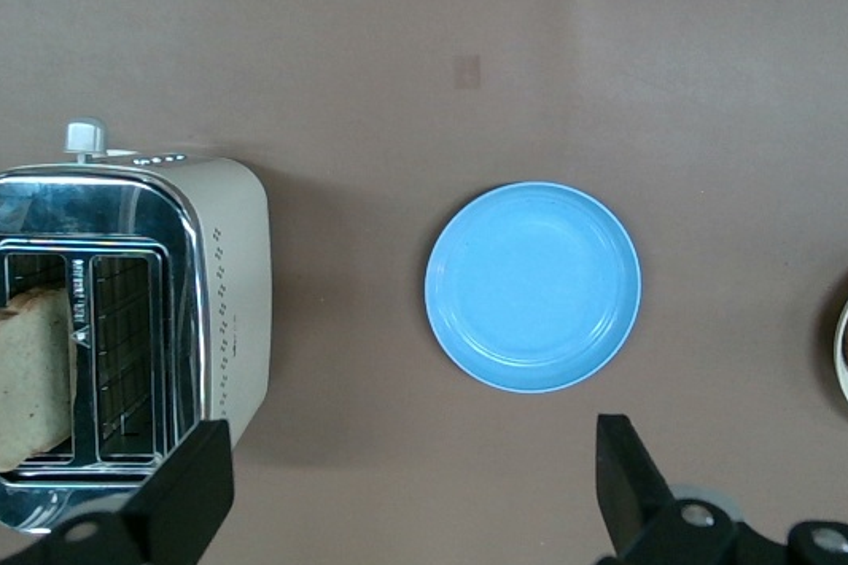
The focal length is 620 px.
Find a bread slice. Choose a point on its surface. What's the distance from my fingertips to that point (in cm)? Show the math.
Where the fingertips would meet: at (418, 431), depth ≈ 16.4 cm
Bread slice: at (11, 373), depth ≈ 37.0 cm
Forward = object depth - fingertip depth = 37.0 - 16.4 = 20.6 cm
Right of the fingertips ≈ -26.0 cm
Down from the fingertips ≈ 4.4 cm
Distance = sqrt(forward^2 + right^2 + down^2) = sqrt(20.6^2 + (-26.0)^2 + 4.4^2) = 33.5 cm
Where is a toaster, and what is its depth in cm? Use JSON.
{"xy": [153, 239], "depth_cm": 38.4}
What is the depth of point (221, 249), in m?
0.427
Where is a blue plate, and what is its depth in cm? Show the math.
Pixel: (532, 287)
Opposite edges: (425, 287), (640, 287)
Apparent size = 640 - 425 = 215 px
Actual size ≈ 19.8 cm
Distance = focal length * actual size / apparent size = 620 * 19.8 / 215 = 57.1 cm
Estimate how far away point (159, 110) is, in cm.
55.3
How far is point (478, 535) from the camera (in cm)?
61.6
